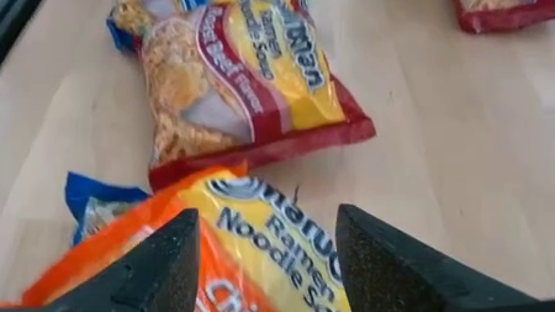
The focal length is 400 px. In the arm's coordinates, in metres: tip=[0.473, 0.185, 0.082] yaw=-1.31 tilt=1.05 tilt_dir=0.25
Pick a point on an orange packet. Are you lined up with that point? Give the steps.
Orange packet: pixel (241, 292)
Spot straight below the gripper: (259, 269)
Error right in the picture ≈ -0.006 m
Error up in the picture ≈ -0.009 m
Picture right, in the arm's axes = (cos(yaw), sin(yaw)) = (cos(-1.31), sin(-1.31)) = (0.258, -0.966)
Picture up, in the arm's axes = (-sin(yaw), cos(yaw)) = (0.966, 0.258)
Move = error right × picture right + error up × picture up = -0.006 × (0.258, -0.966) + (-0.009) × (0.966, 0.258) = (-0.010, 0.003) m
New position = tip + move = (0.473, 0.185) + (-0.010, 0.003) = (0.463, 0.188) m
Length of the move = √((-0.010)² + 0.003²) = 0.010 m
Lined up (within 0.02 m)? 0.010 < 0.02, so yes
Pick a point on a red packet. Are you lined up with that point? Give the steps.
Red packet: pixel (247, 89)
Spot straight below the gripper: (259, 269)
Error right in the picture ≈ -0.001 m
Error up in the picture ≈ 0.090 m
Picture right, in the arm's axes = (cos(yaw), sin(yaw)) = (cos(-1.31), sin(-1.31)) = (0.258, -0.966)
Picture up, in the arm's axes = (-sin(yaw), cos(yaw)) = (0.966, 0.258)
Move = error right × picture right + error up × picture up = -0.001 × (0.258, -0.966) + 0.090 × (0.966, 0.258) = (0.087, 0.024) m
New position = tip + move = (0.473, 0.185) + (0.087, 0.024) = (0.560, 0.209) m
Length of the move = √(0.087² + 0.024²) = 0.090 m
Lined up (within 0.02 m)? 0.090 ≥ 0.02, so no
